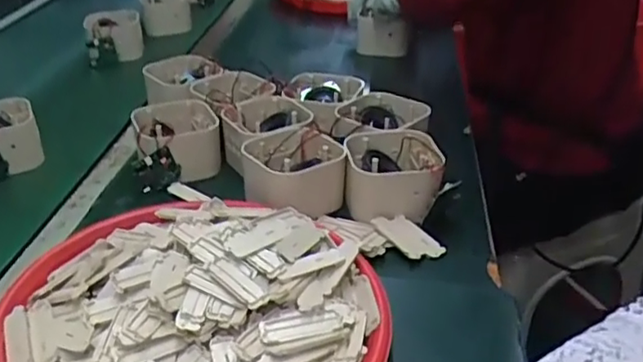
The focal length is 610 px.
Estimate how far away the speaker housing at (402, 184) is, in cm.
60.9
